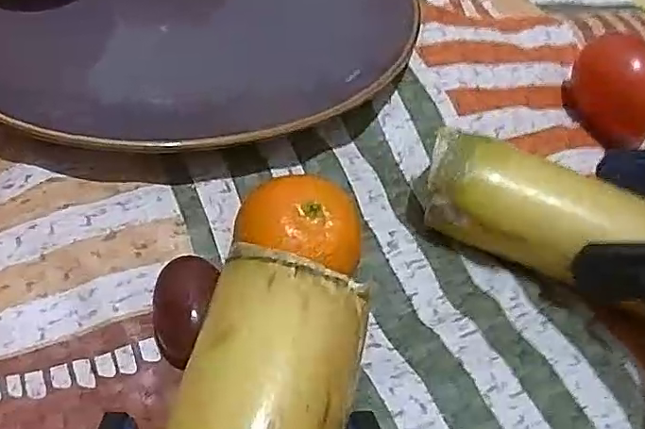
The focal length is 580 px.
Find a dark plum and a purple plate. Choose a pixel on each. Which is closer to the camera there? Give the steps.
Dark plum: at (182, 299), depth ≈ 13.5 cm
Purple plate: at (244, 70), depth ≈ 19.3 cm
Depths: 13.5 < 19.3
Closer: dark plum
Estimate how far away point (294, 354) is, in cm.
10.3
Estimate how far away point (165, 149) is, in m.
0.157
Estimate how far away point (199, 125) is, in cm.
16.7
